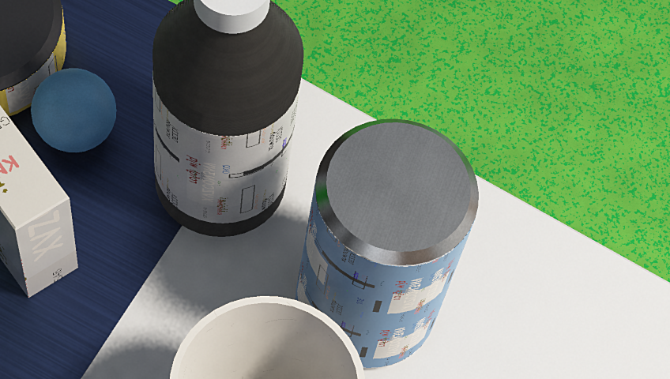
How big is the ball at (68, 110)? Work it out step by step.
Actual size ~ 3.9 cm
Endpoints: (31, 110), (115, 110)
Apparent size = 115 - 31 = 84 px
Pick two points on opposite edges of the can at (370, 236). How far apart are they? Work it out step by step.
Actual size ~ 6.5 cm
Endpoints: (309, 213), (454, 269)
Apparent size = sqrt((454 - 309)**2 + (269 - 213)**2) = 155 px
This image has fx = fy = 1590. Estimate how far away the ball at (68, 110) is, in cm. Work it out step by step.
Depth = focal length * actual size / apparent size = 1590 * 3.9 / 84 = 73.8 cm
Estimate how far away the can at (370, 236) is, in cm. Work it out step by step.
Depth = focal length * actual size / apparent size = 1590 * 6.5 / 155 = 66.7 cm
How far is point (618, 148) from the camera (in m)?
1.69
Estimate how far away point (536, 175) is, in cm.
167.0
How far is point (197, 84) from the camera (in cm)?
64.1
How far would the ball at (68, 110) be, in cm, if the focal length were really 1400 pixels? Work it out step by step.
Depth = focal length * actual size / apparent size = 1400 * 3.9 / 84 = 65.0 cm
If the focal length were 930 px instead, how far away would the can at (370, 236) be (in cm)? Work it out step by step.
Depth = focal length * actual size / apparent size = 930 * 6.5 / 155 = 39.0 cm
